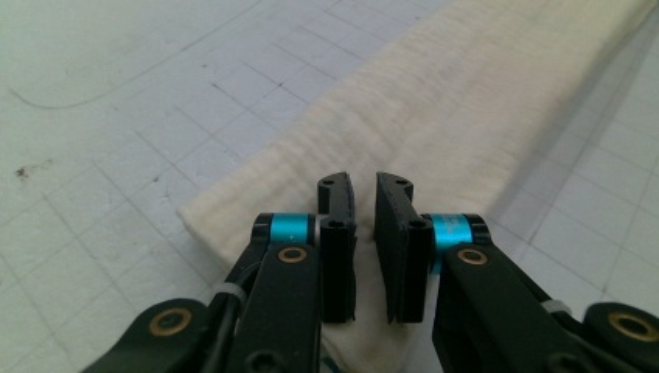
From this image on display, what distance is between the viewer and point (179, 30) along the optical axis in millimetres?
178

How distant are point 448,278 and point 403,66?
11.1cm

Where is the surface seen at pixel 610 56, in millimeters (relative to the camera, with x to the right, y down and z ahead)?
(143, -65, 169)

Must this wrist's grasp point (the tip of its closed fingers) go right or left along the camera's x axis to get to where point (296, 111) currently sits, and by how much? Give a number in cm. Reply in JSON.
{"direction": "left", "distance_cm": 2.5}

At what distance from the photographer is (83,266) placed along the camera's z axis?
0.355ft

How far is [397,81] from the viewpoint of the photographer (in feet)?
0.47

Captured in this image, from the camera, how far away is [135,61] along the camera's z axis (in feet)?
0.54

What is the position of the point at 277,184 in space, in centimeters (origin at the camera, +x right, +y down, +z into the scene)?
(-1.6, 0.0, 10.8)

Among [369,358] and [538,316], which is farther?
[369,358]

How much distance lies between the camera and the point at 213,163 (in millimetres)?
131

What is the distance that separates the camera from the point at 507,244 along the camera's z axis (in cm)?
11.3

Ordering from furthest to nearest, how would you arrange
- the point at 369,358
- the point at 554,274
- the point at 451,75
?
the point at 451,75, the point at 554,274, the point at 369,358

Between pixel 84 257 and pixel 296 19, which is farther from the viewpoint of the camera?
pixel 296 19

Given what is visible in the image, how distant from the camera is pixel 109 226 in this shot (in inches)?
4.58

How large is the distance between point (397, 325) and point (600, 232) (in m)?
0.09

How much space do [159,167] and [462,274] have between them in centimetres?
11.5

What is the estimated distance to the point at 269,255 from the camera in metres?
0.07

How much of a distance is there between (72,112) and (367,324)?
15.1 cm

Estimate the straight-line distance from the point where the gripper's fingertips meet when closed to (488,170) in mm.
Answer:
45

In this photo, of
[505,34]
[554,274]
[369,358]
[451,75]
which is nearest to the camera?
[369,358]

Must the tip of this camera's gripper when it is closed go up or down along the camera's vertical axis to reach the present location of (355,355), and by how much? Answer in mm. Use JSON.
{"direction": "down", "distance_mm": 34}

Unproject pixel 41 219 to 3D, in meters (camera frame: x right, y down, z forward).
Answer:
(-0.101, 0.012, 0.117)

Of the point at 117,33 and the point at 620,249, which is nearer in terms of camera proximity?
the point at 620,249

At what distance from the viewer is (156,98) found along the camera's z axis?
5.91 inches

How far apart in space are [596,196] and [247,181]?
126mm

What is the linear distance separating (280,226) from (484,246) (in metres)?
0.05

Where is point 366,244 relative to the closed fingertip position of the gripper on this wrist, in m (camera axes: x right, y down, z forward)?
(0.000, 0.010, -0.016)
